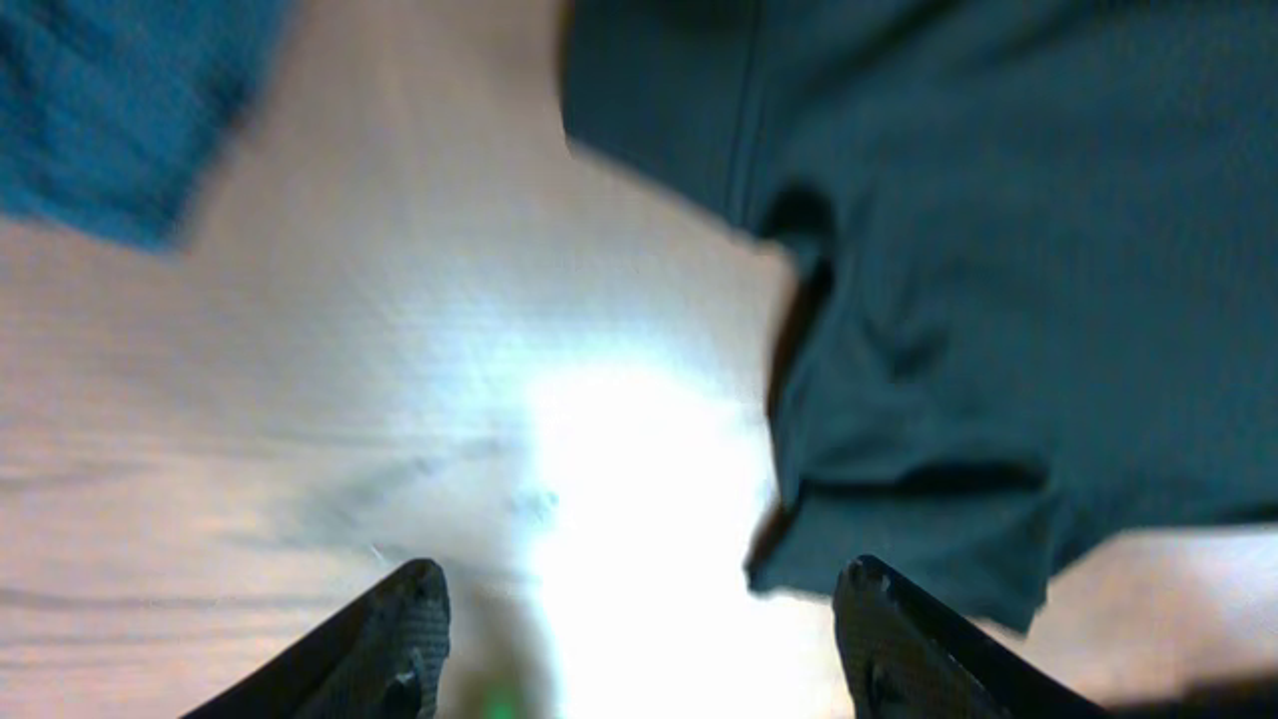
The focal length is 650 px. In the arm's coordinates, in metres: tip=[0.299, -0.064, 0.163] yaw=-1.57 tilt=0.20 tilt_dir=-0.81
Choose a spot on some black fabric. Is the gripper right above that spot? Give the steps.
Black fabric: pixel (1001, 158)
Going straight down, the gripper lands at: (578, 310)
Gap right in the picture ≈ 0.166 m
Gap up in the picture ≈ 0.059 m
Picture right, in the arm's axes = (cos(yaw), sin(yaw)) = (cos(-1.57), sin(-1.57)) = (0.001, -1.000)
Picture up, in the arm's axes = (-sin(yaw), cos(yaw)) = (1.000, 0.001)
Move = gap right · picture right + gap up · picture up = 0.166 · (0.001, -1.000) + 0.059 · (1.000, 0.001) = (0.059, -0.166) m
Goal = tip + move = (0.299, -0.064) + (0.059, -0.166) = (0.358, -0.230) m
Length of the move = √(0.059² + (-0.166)²) = 0.176 m
Lined up (within 0.02 m)? 0.176 ≥ 0.02, so no
